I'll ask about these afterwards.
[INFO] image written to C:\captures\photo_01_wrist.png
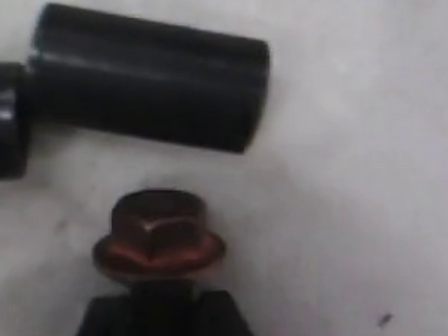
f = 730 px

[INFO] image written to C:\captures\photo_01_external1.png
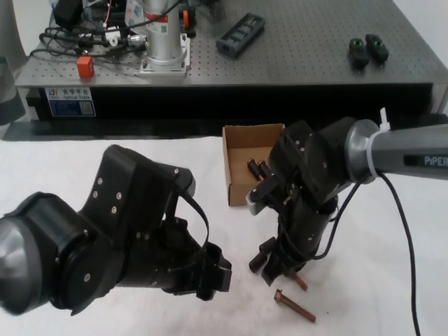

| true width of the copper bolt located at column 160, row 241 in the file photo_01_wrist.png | 1.6 cm. |
